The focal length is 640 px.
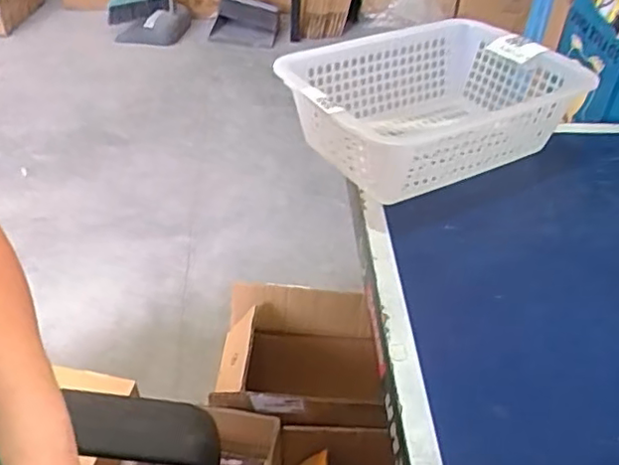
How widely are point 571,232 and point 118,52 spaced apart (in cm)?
252.0

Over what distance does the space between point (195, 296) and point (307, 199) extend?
586 mm

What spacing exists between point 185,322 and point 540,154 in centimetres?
103.5

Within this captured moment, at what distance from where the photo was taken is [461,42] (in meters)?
0.711

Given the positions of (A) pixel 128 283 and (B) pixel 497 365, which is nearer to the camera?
(B) pixel 497 365

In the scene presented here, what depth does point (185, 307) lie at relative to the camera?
5.058ft

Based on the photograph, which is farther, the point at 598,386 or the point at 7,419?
the point at 598,386

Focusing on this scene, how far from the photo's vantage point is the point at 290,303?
1134 mm

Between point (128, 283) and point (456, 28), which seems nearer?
point (456, 28)

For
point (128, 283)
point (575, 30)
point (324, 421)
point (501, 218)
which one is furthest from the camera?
point (128, 283)

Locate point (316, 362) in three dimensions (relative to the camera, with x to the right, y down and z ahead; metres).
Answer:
(0.013, 0.245, 1.204)

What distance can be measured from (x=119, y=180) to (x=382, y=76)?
1.441m

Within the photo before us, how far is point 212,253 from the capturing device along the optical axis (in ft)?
5.952

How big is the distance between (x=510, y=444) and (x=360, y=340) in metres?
0.782

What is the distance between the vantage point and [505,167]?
63.4 centimetres

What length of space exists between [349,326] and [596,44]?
2.054ft

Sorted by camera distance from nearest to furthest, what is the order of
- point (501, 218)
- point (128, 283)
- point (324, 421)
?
1. point (501, 218)
2. point (324, 421)
3. point (128, 283)

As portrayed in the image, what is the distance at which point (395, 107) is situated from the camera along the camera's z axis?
0.725m

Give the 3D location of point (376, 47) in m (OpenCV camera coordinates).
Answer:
(0.069, -0.193, 0.668)

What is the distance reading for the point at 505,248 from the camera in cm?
54.4

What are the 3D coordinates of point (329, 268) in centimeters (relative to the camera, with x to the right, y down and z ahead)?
(5.3, 9.6, 169.1)

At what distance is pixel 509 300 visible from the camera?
0.495m

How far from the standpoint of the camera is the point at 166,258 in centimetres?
167.0
